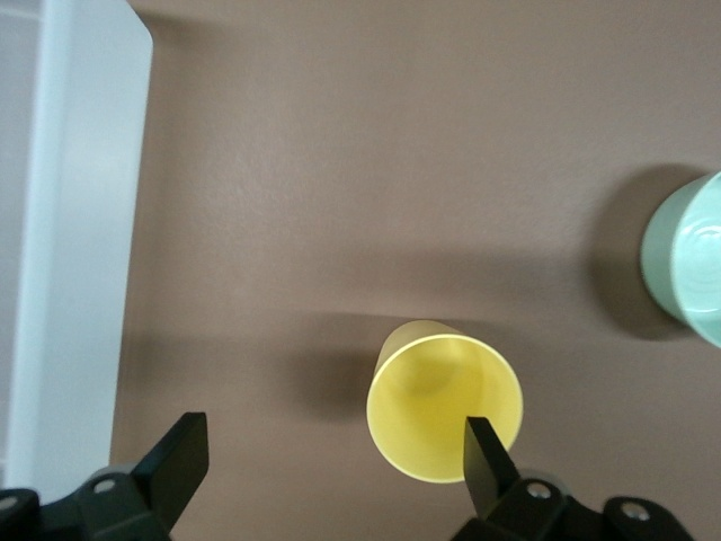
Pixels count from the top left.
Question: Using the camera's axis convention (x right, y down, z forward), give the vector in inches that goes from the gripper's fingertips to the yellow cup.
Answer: (2.3, 0.3, 5.1)

